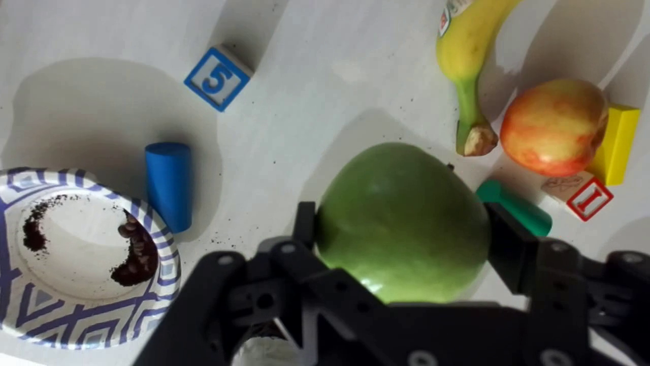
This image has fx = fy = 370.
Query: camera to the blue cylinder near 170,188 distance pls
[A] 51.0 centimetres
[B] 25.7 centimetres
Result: B
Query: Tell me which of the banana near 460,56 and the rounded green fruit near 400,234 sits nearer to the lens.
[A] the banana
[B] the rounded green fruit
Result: B
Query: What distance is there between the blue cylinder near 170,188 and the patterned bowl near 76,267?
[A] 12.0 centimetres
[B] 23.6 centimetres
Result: A
